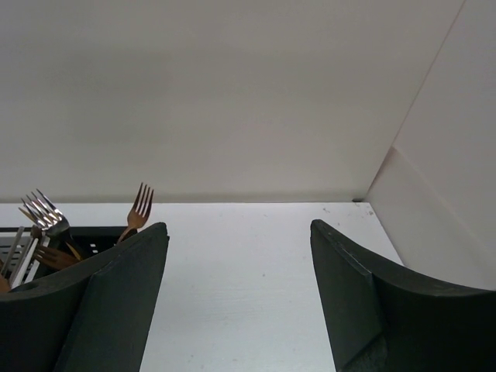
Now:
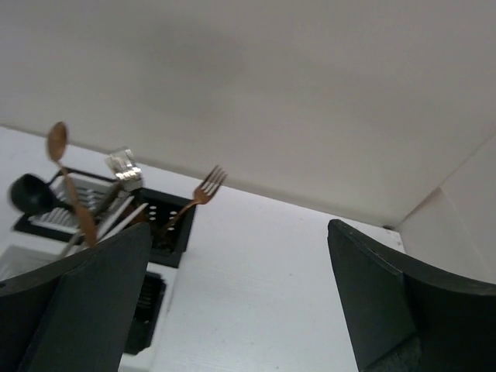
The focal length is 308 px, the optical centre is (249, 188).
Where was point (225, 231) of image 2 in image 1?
[187, 249]
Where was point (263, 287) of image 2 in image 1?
[237, 296]
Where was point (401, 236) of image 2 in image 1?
[372, 205]
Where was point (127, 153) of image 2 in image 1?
[44, 196]
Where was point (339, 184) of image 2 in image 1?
[293, 170]
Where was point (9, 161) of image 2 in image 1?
out of view
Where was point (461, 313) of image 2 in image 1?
on the gripper
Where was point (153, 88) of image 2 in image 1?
[69, 123]
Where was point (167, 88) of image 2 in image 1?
[84, 119]
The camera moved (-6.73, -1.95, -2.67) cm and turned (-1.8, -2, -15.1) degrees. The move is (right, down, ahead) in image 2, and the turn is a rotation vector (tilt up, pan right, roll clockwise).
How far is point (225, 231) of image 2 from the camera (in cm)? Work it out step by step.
In image 1: (187, 249)
Lens distortion: small
Corrected for the turn = (187, 249) rotated by (1.8, 2, 15.1) degrees = (186, 222)
Shift in x = 186 − 225 = -39 px
Pixels from centre = 186 − 249 = -63 px
Depth = (focal length × move right − pixels from centre × move ahead) / shift = (308 × (-6.73) − (-63) × (-2.67)) / (-39) = (-2072.84 − 168.21) / (-39) = -2241.05 / (-39) = 57.5 cm
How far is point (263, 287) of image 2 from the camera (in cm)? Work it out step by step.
In image 1: (237, 296)
Lens distortion: small
Corrected for the turn = (237, 296) rotated by (1.8, 2, 15.1) degrees = (222, 280)
Shift in x = 222 − 263 = -41 px
Pixels from centre = 222 − 249 = -27 px
Depth = (focal length × move right − pixels from centre × move ahead) / shift = (308 × (-6.73) − (-27) × (-2.67)) / (-41) = (-2072.84 − 72.09) / (-41) = -2144.93 / (-41) = 52.3 cm
